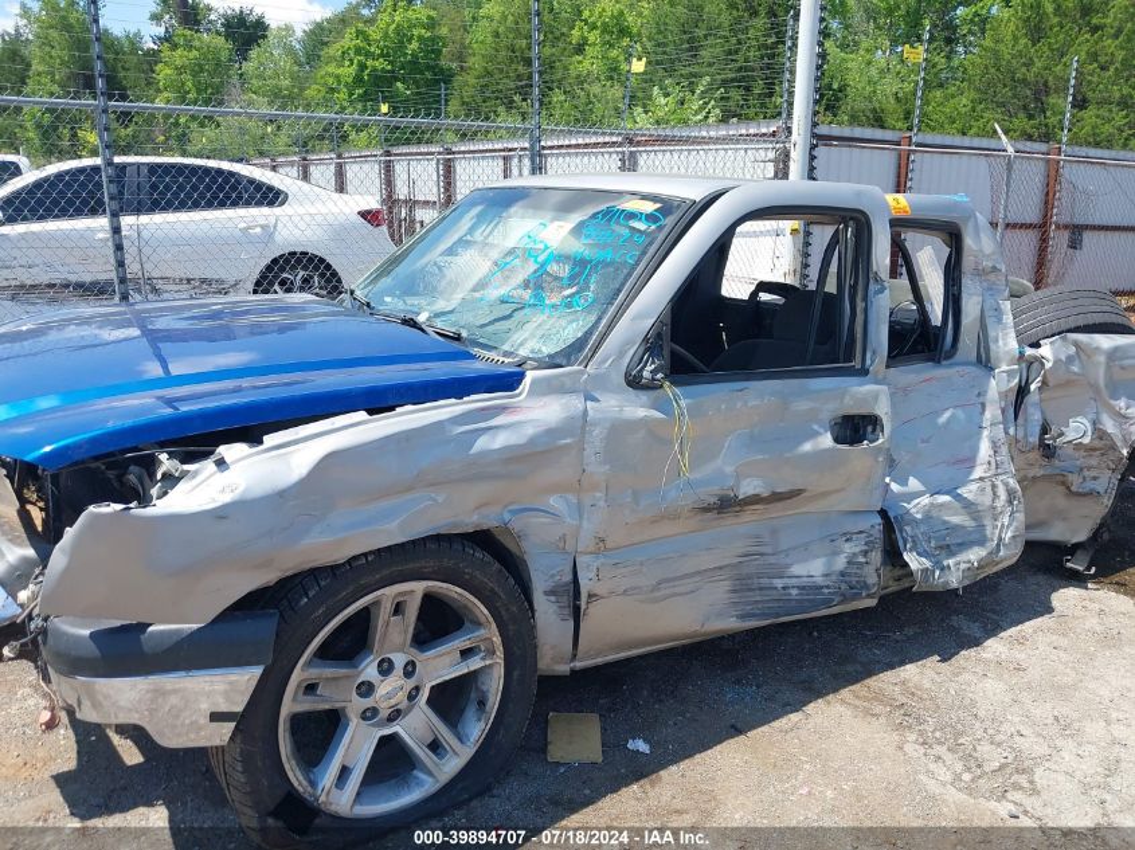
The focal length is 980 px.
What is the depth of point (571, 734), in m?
3.262
